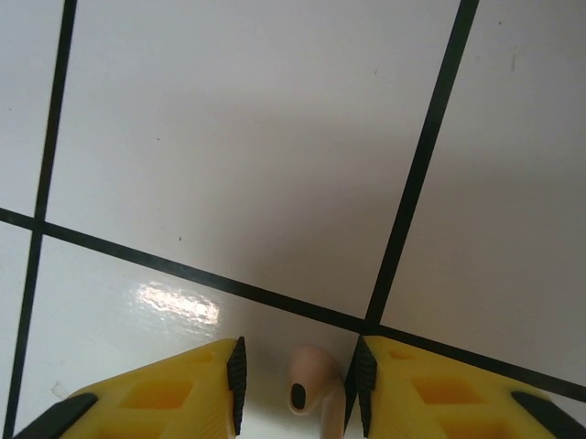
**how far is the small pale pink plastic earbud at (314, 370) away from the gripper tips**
Straight-line range from the fingertips to the small pale pink plastic earbud at (314, 370): 0.005 meters.

